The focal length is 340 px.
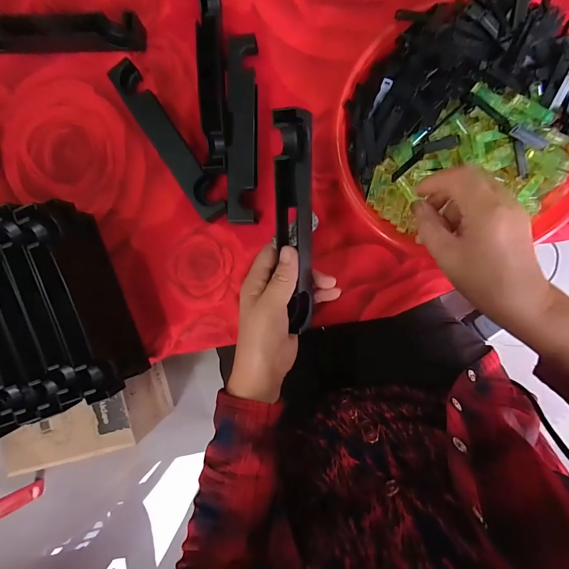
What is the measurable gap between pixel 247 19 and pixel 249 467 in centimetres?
46.8

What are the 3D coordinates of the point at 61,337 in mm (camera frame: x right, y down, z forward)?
(-213, 51, 320)

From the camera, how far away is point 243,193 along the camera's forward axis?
35.6cm

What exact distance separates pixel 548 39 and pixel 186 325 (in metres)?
0.446

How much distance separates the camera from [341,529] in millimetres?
246

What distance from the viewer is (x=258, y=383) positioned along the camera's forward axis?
0.299 m

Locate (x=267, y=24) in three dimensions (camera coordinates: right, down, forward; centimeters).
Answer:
(-1.9, -29.0, 37.5)

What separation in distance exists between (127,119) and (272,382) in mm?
342

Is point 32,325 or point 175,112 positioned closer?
point 32,325

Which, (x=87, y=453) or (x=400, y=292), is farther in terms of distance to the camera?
(x=87, y=453)

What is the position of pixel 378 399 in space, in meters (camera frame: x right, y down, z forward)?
(0.107, 0.131, 0.382)

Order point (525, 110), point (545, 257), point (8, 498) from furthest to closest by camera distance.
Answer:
point (8, 498) → point (545, 257) → point (525, 110)

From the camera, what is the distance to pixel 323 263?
37.2cm

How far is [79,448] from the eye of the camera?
27.80 inches

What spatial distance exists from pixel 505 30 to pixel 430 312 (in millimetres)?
285

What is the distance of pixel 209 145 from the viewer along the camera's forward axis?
1.222 ft

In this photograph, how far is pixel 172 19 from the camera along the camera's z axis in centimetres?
39.0

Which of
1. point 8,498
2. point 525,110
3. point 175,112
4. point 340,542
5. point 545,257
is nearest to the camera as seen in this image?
point 340,542

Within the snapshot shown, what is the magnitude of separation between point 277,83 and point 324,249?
193mm

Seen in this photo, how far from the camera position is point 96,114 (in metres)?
0.400

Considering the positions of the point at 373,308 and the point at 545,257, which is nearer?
the point at 373,308

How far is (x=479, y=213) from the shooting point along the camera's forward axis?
24.6cm

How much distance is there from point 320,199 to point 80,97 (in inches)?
12.47
